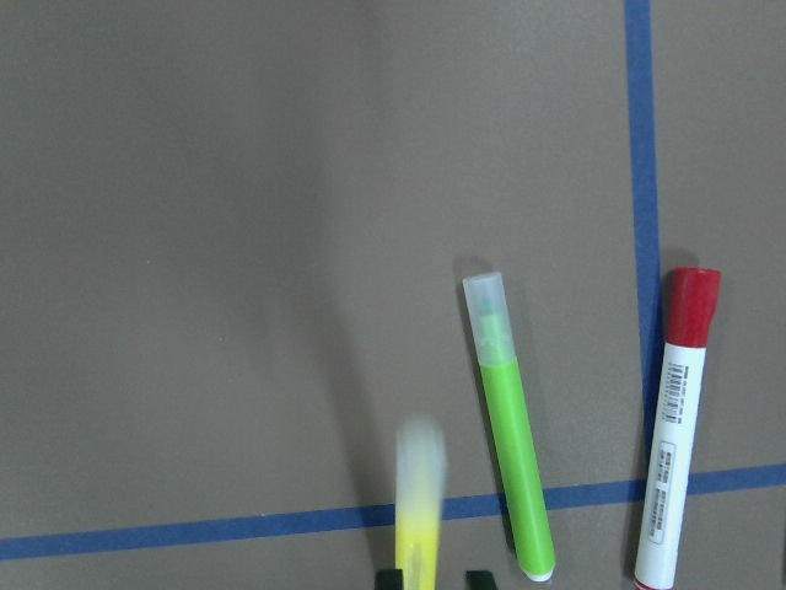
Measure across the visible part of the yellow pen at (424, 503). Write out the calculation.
Real span ≈ 2.0 cm
Edge pixels: (396, 503), (443, 503)
Apparent span = 443 - 396 = 47 px
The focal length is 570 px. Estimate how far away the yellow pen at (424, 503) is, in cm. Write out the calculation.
Depth = focal length × real span / apparent span = 570 × 2.0 / 47 = 24.3 cm
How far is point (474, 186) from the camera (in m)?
0.228
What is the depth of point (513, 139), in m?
0.226
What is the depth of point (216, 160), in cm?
22.5
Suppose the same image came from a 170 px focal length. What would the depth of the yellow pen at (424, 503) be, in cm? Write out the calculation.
Depth = focal length × real span / apparent span = 170 × 2.0 / 47 = 7.2 cm
